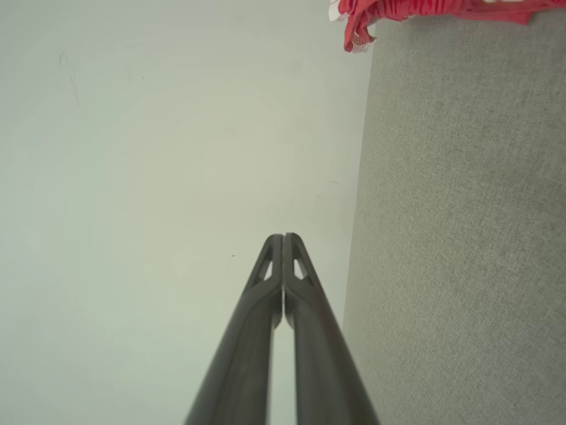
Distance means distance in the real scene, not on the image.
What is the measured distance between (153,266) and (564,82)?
0.692m

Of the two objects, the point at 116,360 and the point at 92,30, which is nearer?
the point at 92,30

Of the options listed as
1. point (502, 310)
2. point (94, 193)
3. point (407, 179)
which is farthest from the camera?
point (94, 193)

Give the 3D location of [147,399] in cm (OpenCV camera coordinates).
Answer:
(-37.8, 51.6, 75.5)

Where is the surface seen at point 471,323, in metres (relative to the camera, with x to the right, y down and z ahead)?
(0.127, 0.074, 0.180)

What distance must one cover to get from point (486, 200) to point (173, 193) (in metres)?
0.557

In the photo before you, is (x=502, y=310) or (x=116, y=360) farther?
(x=116, y=360)

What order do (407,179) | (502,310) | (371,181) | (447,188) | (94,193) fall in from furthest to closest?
(94,193) > (371,181) > (407,179) > (447,188) > (502,310)

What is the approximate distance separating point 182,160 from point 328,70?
0.335m

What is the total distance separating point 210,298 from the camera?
2.201 ft

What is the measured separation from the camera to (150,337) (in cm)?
69.7

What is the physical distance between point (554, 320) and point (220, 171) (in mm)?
574

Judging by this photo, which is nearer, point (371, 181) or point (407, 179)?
point (407, 179)

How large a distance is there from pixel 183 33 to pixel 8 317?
74.7 centimetres

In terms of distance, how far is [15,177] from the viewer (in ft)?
1.852

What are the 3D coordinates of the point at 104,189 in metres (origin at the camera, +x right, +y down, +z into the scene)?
(-0.358, -0.045, 0.585)

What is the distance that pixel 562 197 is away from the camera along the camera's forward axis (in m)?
0.126

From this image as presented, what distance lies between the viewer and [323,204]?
0.650 m

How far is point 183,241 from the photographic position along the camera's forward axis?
632 millimetres

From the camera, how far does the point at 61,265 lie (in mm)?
631

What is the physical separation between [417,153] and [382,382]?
0.265m

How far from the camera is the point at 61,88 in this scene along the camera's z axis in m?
0.520

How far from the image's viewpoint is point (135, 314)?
67.7cm
